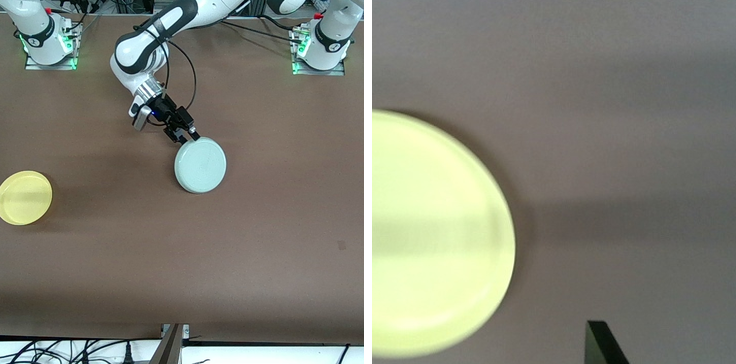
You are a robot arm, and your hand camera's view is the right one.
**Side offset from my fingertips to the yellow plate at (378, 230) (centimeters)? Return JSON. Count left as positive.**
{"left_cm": 7.2}

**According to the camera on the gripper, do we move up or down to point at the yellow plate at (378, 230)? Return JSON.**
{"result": "up"}

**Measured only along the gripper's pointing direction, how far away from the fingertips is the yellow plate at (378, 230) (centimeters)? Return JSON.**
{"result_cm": 12.0}

